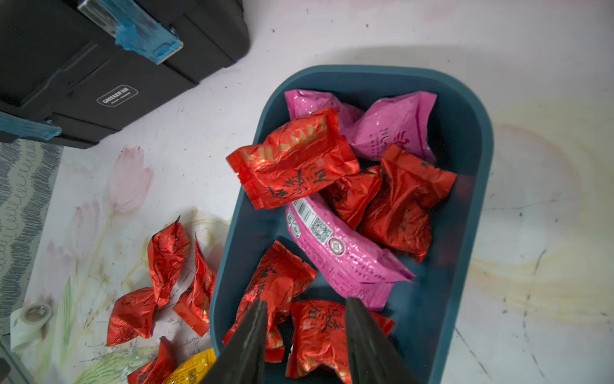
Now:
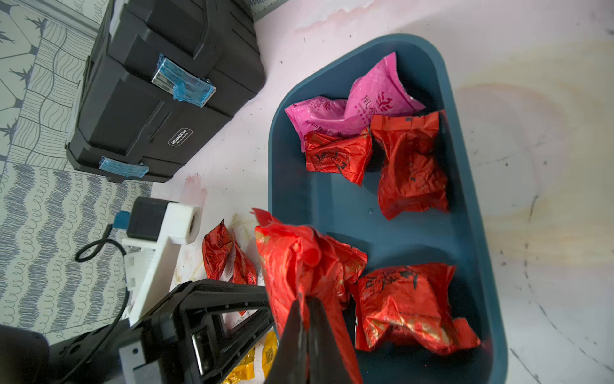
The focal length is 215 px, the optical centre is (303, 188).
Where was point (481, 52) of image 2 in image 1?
[510, 89]
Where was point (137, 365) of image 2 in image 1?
out of view
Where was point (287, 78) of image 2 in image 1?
[278, 53]
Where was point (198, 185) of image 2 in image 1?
[139, 162]
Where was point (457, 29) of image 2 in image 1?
[488, 56]
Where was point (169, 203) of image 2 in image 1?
moved
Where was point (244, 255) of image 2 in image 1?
[207, 265]
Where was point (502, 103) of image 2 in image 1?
[524, 150]
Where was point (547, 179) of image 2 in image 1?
[555, 236]
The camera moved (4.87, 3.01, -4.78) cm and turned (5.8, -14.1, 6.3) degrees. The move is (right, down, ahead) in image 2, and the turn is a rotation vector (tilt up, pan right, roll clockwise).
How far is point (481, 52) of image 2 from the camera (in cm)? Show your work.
In image 1: (510, 89)
Lens distortion: small, but non-square pixels can throw off triangulation
Estimated depth ~ 19.1 cm
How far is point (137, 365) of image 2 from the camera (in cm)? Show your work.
In image 1: out of view, so can't triangulate
Estimated depth ~ 13.9 cm
